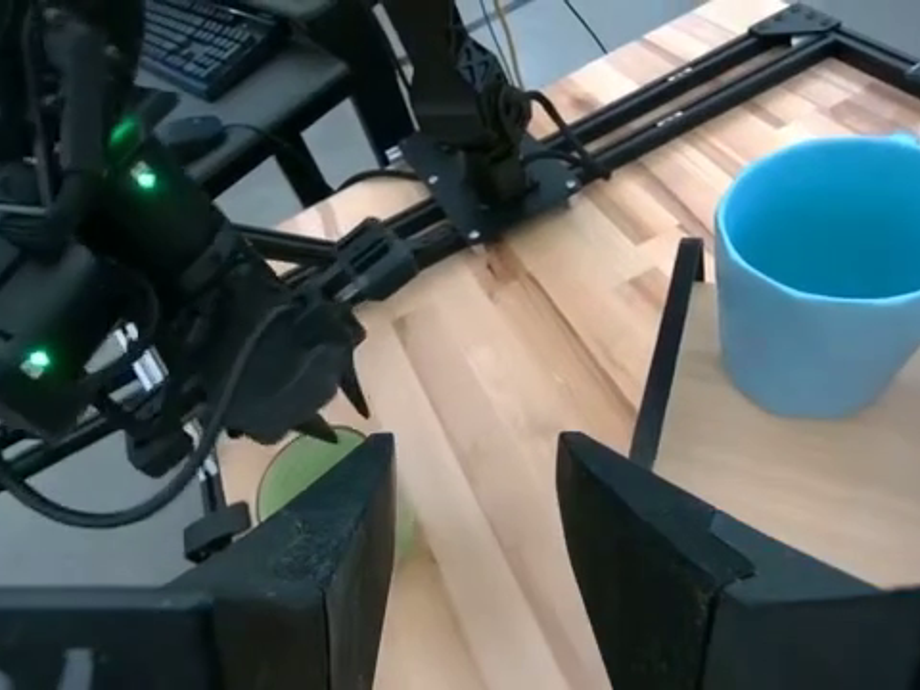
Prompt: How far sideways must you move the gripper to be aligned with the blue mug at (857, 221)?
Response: For the fingers to line up with the blue mug at (857, 221), the hand should shift 176 millimeters right.

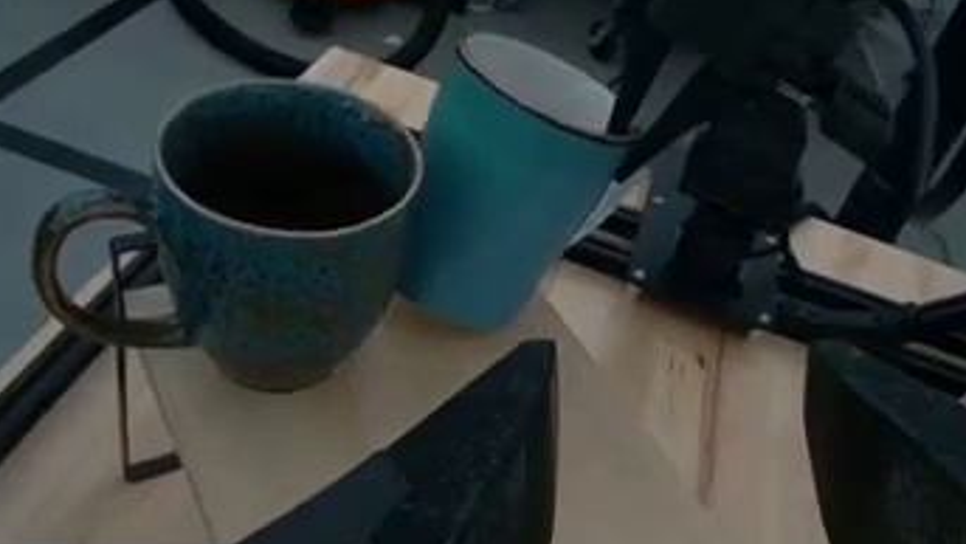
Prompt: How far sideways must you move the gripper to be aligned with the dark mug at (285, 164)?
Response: For the fingers to line up with the dark mug at (285, 164), the hand should shift 155 millimeters left.

